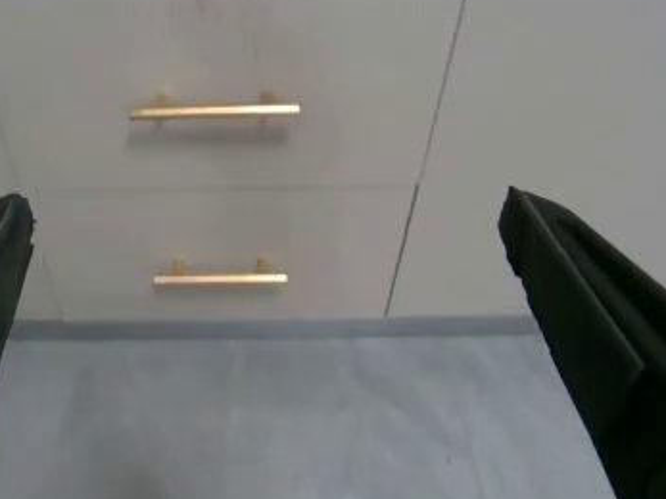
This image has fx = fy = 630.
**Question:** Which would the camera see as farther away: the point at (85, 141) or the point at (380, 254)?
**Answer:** The point at (380, 254)

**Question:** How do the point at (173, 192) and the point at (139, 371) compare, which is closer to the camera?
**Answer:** The point at (173, 192)

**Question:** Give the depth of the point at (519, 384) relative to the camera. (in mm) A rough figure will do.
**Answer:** Around 886 mm

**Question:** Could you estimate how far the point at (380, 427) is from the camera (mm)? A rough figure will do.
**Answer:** Around 825 mm

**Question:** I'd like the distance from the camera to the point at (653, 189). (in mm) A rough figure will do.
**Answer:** Around 765 mm

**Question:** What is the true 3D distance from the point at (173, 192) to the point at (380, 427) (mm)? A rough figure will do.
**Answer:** Around 396 mm

